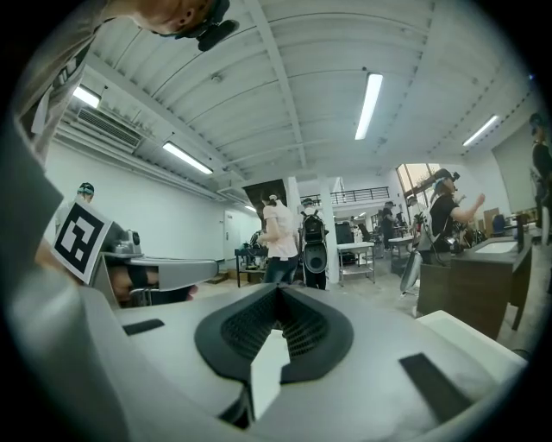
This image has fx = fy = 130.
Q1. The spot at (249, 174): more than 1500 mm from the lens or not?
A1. Yes

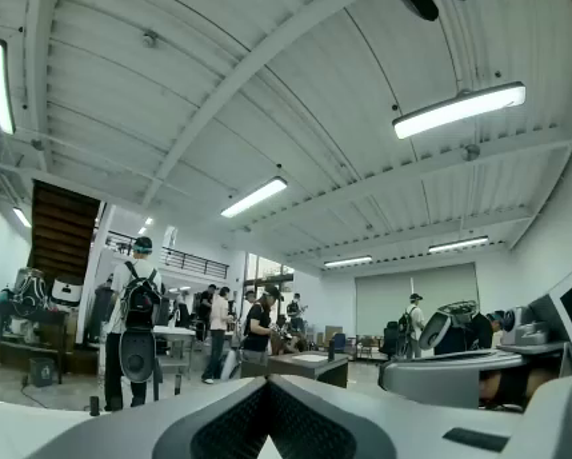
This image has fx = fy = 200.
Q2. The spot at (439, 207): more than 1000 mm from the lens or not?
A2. Yes

